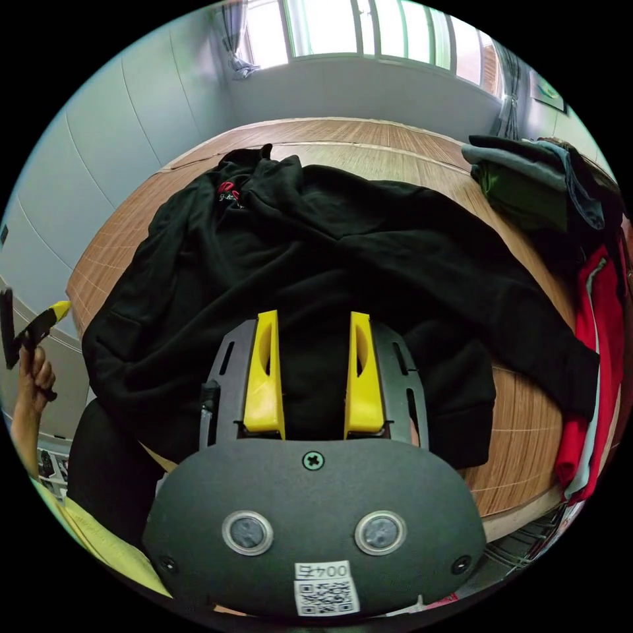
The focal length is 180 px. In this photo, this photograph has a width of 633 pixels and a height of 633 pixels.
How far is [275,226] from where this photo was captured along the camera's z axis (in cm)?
23.4

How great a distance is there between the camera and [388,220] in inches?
8.47

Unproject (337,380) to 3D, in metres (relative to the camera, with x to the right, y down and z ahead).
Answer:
(0.020, 0.047, 0.145)

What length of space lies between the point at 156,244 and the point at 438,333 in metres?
0.46

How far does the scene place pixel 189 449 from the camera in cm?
13.2

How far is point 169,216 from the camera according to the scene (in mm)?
290

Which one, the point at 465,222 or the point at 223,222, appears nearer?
the point at 465,222

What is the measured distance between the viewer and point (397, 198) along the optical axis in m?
0.21

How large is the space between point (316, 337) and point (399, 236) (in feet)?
0.52

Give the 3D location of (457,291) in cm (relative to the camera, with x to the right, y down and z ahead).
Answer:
(15.4, -3.3, 15.9)

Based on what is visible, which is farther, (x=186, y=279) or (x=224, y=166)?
(x=224, y=166)

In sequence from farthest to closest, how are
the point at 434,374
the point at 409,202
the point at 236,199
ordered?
the point at 236,199
the point at 409,202
the point at 434,374

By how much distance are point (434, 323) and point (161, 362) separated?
0.882 feet

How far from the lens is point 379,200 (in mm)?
221

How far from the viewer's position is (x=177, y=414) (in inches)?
5.60

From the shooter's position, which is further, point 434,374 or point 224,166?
point 224,166

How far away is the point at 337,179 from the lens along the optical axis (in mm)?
251

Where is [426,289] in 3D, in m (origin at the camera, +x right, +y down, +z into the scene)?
(0.115, -0.032, 0.163)

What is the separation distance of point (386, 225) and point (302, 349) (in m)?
0.19

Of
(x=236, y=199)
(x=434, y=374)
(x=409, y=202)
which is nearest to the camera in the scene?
(x=434, y=374)

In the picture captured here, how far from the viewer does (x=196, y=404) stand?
14.7cm

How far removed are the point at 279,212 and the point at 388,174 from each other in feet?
1.04

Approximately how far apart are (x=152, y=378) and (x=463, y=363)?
30.9 centimetres
